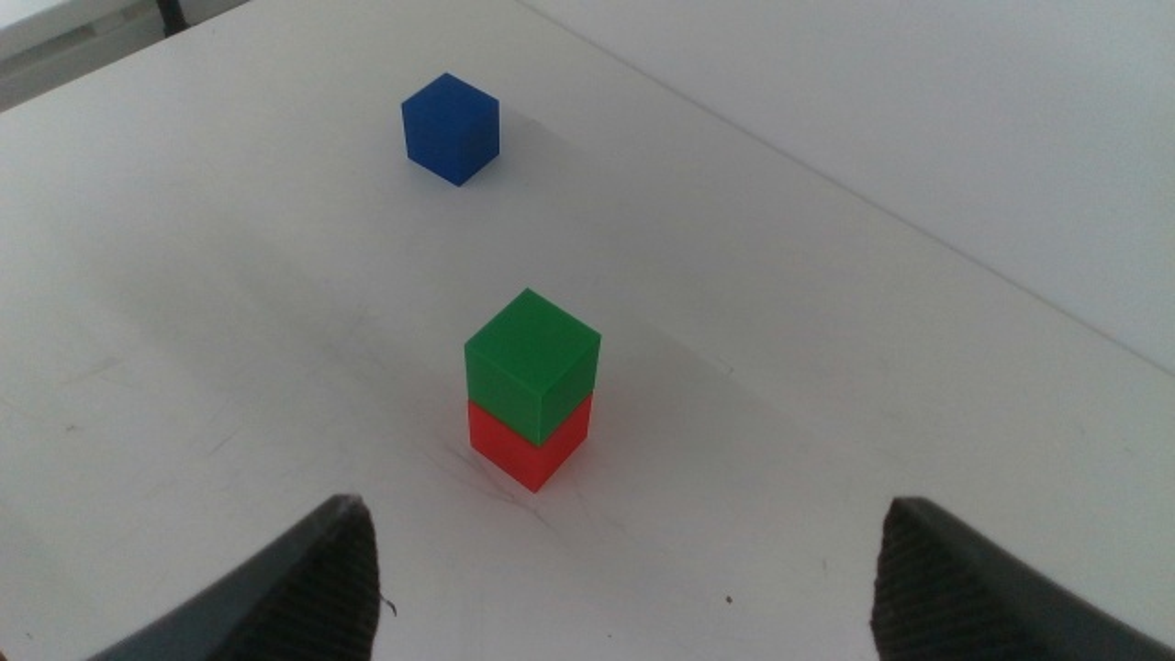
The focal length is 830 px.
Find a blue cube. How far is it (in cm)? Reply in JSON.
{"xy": [450, 111], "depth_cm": 59.1}
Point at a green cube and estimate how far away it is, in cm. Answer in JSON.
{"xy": [533, 355], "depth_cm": 40.4}
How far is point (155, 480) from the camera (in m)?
0.457
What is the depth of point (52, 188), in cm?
58.4
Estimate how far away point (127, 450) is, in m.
0.466
